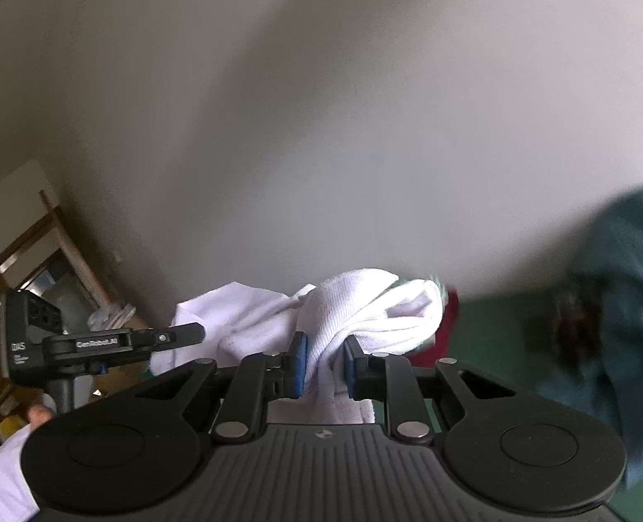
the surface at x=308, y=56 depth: 43.2 cm.
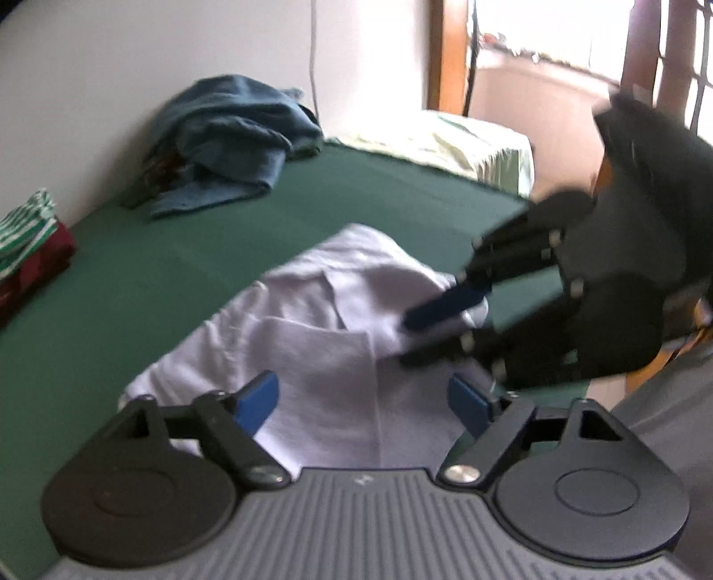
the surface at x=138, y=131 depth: 49.6 cm.
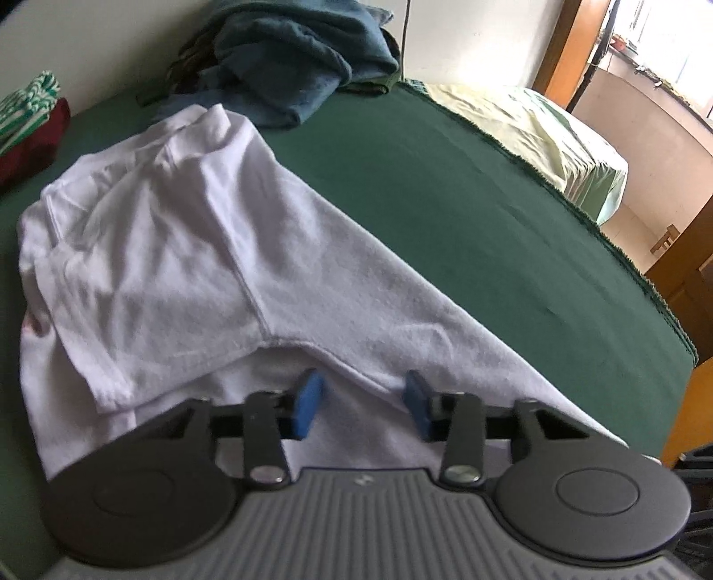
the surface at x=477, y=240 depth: 24.1 cm.
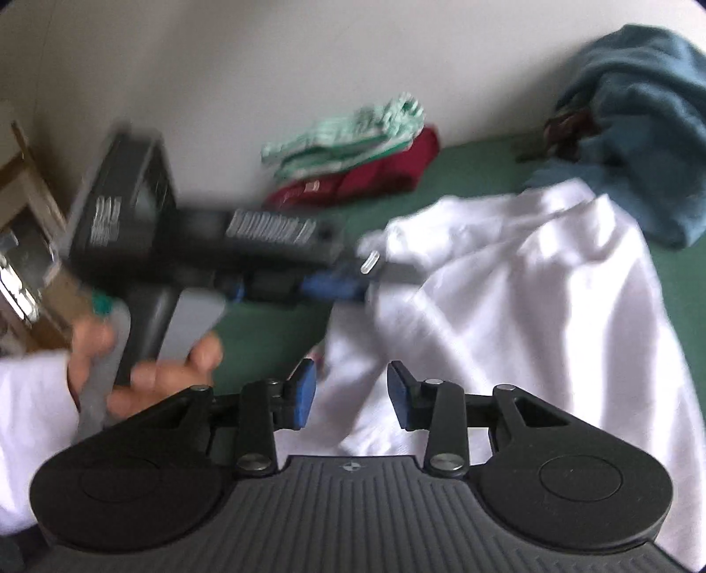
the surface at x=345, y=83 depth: 53.9 cm.
